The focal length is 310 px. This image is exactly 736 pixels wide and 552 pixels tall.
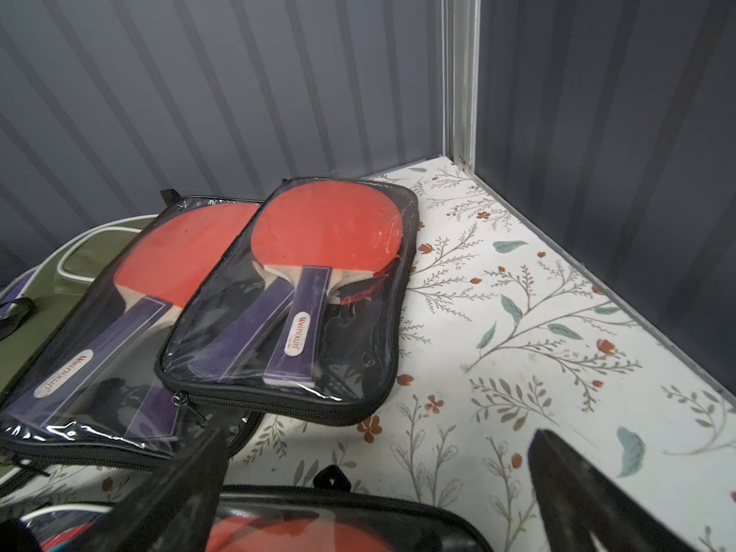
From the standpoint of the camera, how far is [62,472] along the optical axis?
0.762ft

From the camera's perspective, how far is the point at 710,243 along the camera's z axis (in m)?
0.211

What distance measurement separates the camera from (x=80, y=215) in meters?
0.429

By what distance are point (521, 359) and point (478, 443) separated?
6.9cm

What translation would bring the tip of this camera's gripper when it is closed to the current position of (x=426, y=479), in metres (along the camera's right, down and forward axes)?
(0.030, 0.065, 0.091)

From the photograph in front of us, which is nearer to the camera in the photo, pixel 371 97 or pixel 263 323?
pixel 263 323

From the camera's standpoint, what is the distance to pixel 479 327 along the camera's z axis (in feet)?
0.828

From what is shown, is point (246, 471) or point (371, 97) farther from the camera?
point (371, 97)

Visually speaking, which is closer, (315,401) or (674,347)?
(315,401)

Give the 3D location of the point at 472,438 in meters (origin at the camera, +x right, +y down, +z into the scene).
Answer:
(0.067, 0.097, 0.197)

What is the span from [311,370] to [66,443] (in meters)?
0.152

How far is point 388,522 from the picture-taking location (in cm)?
14.8

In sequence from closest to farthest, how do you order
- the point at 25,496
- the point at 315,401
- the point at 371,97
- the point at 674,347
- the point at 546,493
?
the point at 546,493
the point at 315,401
the point at 25,496
the point at 674,347
the point at 371,97

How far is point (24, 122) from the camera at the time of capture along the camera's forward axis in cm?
36.1

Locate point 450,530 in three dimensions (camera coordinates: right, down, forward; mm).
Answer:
(39, 112, 146)

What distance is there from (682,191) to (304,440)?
1.054ft

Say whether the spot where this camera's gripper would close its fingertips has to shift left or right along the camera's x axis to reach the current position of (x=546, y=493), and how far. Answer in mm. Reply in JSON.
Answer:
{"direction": "right", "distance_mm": 47}

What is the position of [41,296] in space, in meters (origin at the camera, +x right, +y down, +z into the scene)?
(-0.316, 0.018, 0.316)

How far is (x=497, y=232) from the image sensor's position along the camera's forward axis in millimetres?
328

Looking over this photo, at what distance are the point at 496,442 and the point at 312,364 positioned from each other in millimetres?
126

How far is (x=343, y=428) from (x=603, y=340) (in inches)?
7.91

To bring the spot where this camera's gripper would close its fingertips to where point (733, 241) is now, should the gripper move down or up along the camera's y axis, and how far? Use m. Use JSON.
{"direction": "up", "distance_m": 0.071}

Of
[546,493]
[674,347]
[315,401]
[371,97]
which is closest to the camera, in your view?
[546,493]

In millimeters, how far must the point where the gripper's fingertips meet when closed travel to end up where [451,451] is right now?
122

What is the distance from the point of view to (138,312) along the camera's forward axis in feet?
0.859

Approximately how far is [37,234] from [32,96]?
170 mm

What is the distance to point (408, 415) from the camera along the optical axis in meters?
0.215
